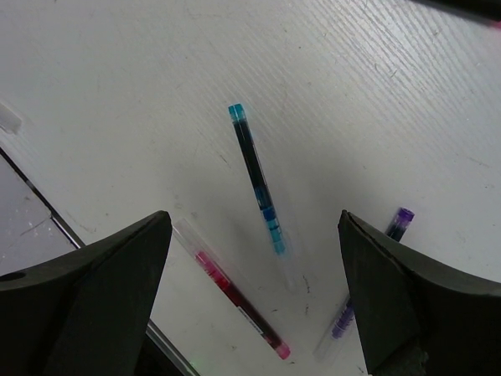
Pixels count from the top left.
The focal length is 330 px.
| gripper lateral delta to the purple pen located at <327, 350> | 5.4 centimetres to the right |
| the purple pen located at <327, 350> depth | 26.3 centimetres |
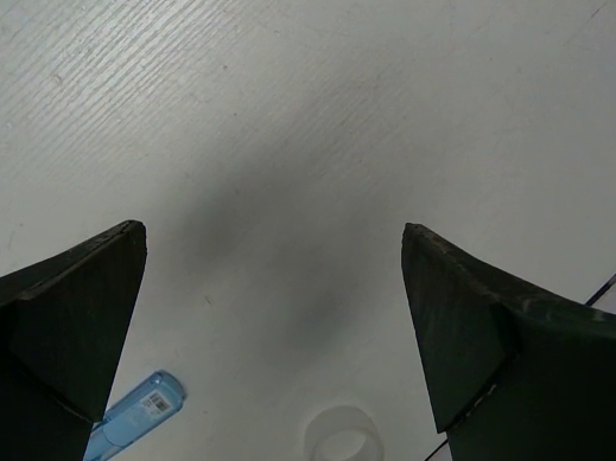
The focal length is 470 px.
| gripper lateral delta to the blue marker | 7.2 centimetres to the left |
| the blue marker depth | 27.8 centimetres |
